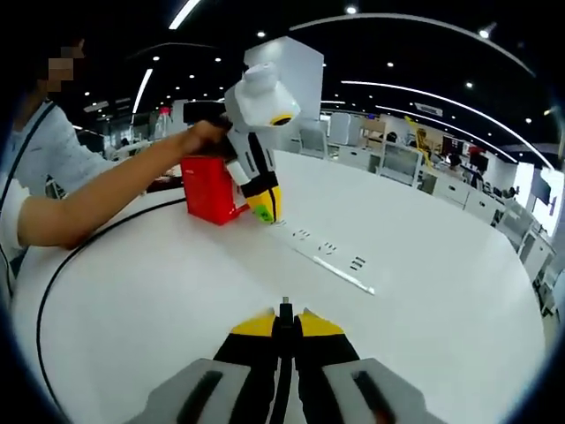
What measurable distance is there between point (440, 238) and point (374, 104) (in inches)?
215.99

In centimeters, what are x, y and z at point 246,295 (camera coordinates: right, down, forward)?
(-3.5, 6.7, 15.8)

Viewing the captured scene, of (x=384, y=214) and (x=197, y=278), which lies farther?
(x=384, y=214)

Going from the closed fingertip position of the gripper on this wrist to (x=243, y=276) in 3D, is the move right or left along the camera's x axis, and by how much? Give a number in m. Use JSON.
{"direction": "left", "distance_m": 0.053}

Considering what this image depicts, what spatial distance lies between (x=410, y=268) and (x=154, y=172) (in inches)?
15.19

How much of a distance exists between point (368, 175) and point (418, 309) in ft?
1.975

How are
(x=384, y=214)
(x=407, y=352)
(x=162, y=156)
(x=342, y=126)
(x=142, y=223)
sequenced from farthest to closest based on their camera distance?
(x=342, y=126)
(x=384, y=214)
(x=142, y=223)
(x=162, y=156)
(x=407, y=352)

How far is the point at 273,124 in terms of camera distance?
197mm

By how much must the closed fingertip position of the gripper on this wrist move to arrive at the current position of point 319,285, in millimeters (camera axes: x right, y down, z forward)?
(22, 7, 45)

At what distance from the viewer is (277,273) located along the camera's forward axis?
7.34 inches

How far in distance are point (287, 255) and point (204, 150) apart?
0.593ft

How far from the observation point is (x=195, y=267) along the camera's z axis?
0.599 ft

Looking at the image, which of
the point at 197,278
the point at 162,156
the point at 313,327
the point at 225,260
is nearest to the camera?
the point at 313,327

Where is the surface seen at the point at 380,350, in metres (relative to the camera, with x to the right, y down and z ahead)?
(0.077, 0.103, 0.109)

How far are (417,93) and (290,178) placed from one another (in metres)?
5.559

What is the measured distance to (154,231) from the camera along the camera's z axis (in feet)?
0.762

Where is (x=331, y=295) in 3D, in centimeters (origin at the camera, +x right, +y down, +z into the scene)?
(4.4, 7.0, 16.3)

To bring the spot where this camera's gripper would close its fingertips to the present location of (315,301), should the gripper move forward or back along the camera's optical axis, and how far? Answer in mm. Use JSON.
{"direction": "forward", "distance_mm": 28}

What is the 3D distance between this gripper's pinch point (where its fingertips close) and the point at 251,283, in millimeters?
61

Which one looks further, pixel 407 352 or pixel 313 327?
pixel 407 352

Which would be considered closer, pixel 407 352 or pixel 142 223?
pixel 407 352

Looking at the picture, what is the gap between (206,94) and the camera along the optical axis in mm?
4377

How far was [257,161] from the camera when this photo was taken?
228 millimetres

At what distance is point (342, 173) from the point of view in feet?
2.021

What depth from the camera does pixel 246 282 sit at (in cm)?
17.2

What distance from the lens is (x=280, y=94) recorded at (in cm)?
17.1

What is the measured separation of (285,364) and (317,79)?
11.932ft
